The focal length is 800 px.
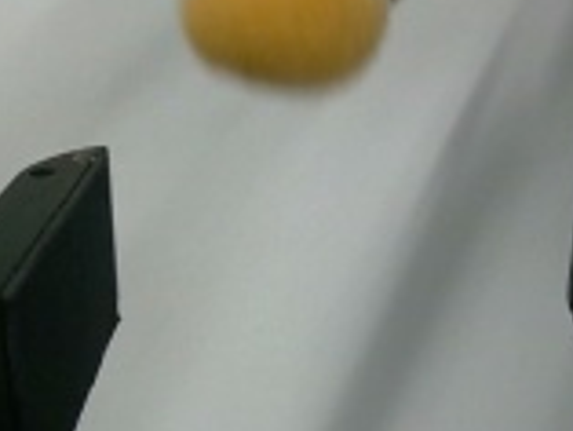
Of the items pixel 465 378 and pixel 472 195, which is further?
pixel 472 195

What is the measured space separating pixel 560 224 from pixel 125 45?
0.518ft

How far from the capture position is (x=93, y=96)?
0.26m

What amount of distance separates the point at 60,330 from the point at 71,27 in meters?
0.21

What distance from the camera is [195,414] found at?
0.714 feet

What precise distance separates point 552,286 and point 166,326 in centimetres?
12.0

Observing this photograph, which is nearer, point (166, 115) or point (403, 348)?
point (403, 348)

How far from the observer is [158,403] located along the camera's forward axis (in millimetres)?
218

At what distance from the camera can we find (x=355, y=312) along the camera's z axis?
0.24 metres

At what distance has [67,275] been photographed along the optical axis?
8.3 cm

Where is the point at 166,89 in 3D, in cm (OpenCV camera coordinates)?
(-4.0, -4.2, 26.3)

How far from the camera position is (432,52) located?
287 millimetres

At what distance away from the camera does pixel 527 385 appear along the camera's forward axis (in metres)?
0.23

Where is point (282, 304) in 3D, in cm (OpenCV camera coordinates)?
(-0.1, 2.6, 23.5)

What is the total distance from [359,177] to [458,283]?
1.80 inches

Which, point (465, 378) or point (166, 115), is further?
point (166, 115)

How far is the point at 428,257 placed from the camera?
249mm

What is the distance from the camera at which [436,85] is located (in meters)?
0.28

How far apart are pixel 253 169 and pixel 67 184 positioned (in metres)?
0.17

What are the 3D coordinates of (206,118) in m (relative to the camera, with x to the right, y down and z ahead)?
(-0.027, -0.032, 0.261)

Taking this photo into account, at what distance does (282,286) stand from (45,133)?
8.9 centimetres
